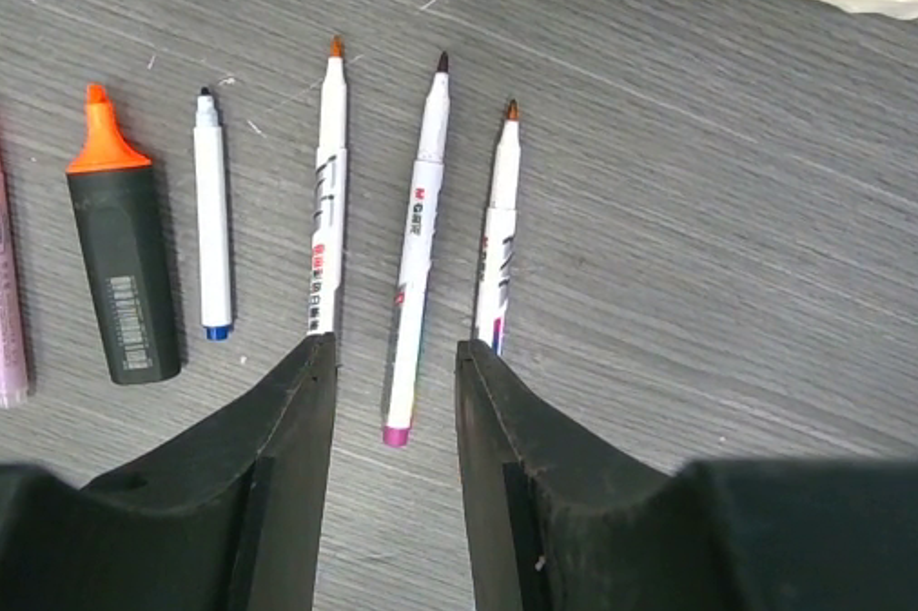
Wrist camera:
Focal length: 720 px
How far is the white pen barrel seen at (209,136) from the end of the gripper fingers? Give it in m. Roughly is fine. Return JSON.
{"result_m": 0.12}

